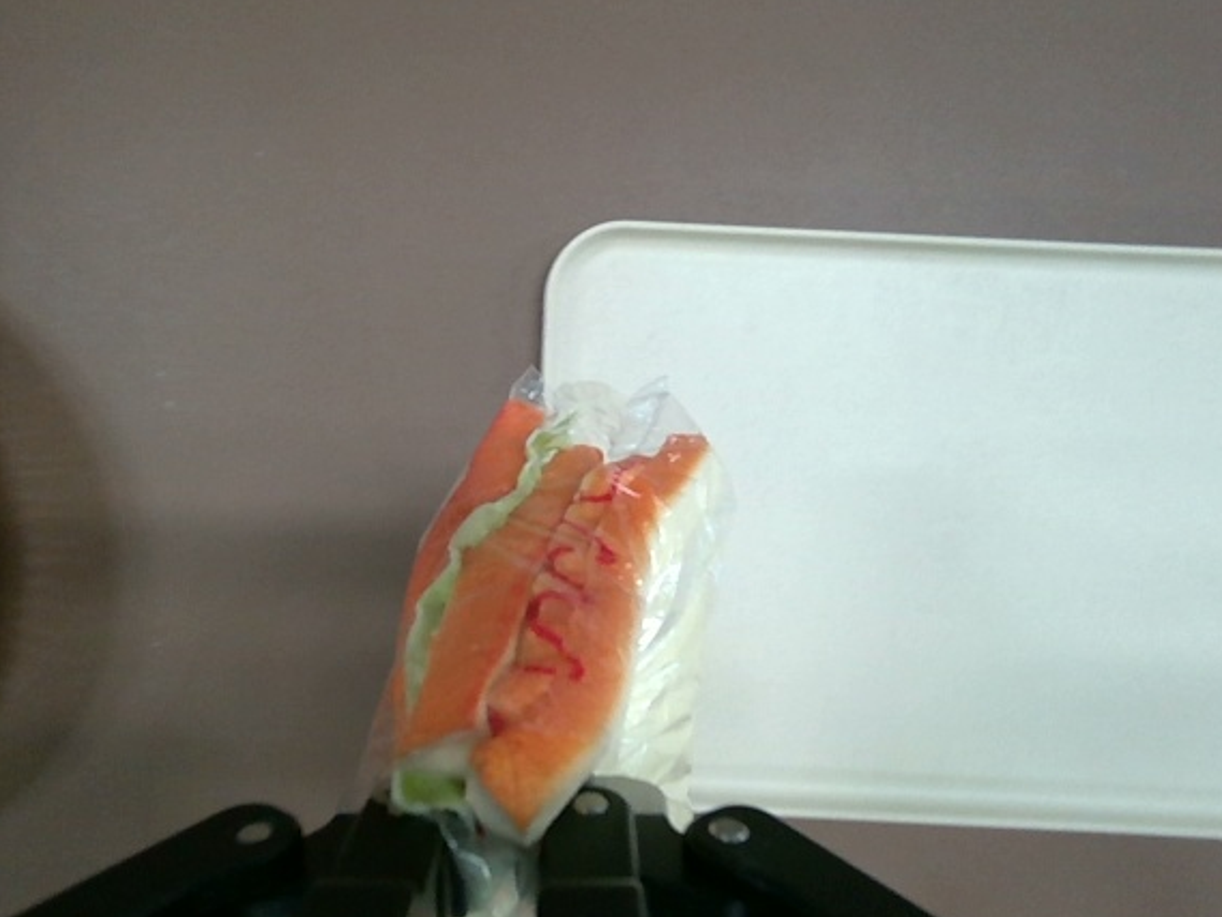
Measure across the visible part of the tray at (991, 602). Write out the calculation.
Real span ≈ 26.9 cm
Opposite edges: (892, 819), (919, 238)
Span in the image = √((919 - 892)² + (819 - 238)²) = 582 px
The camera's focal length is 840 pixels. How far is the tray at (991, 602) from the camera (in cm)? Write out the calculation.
Distance from the camera = focal length · real span / span in the image = 840 · 26.9 / 582 = 38.8 cm
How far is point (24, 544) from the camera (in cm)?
38.9
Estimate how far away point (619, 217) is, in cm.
37.4
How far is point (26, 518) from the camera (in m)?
0.388
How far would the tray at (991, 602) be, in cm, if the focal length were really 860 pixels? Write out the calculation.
Distance from the camera = focal length · real span / span in the image = 860 · 26.9 / 582 = 39.7 cm
